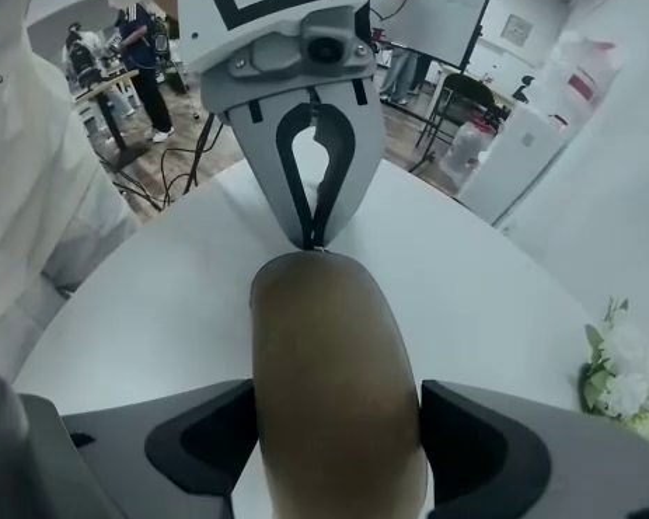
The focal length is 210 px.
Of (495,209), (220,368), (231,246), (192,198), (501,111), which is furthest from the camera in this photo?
(501,111)

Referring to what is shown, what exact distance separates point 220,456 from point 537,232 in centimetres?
129.3

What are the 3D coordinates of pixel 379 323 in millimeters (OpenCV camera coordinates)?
(27, 31, 99)

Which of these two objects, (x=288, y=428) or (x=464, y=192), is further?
(x=464, y=192)

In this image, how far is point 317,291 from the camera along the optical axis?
10.4 centimetres

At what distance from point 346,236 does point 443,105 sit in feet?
6.580

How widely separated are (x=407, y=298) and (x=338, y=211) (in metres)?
0.086

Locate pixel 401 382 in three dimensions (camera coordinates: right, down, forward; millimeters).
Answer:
(36, 58, 86)

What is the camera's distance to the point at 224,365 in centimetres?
12.1

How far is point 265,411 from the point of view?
0.082 metres

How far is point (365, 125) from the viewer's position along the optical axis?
0.120m

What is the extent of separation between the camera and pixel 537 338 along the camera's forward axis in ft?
0.460

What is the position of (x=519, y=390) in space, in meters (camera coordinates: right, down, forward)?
(0.163, 0.109, 0.116)

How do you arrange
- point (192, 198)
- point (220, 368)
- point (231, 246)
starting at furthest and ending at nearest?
point (192, 198) > point (231, 246) > point (220, 368)

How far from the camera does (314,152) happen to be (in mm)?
245

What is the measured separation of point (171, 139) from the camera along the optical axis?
1751 millimetres

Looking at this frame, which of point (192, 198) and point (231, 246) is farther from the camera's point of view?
point (192, 198)

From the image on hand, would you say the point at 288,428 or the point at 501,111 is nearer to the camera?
the point at 288,428

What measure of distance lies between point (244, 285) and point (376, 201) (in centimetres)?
14.9

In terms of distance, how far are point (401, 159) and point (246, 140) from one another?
6.097 feet

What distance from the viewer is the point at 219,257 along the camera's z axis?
0.163 meters

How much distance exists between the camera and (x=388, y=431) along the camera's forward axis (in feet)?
0.229

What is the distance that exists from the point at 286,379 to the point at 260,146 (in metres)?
0.127
